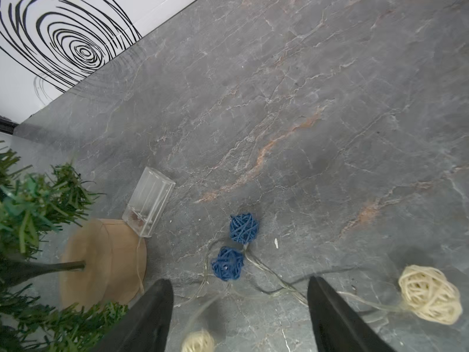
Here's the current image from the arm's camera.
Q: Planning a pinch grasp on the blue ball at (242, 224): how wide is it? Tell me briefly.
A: I'd estimate 2.8 centimeters.
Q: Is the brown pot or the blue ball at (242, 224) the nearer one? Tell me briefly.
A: Pretty sure it's the blue ball.
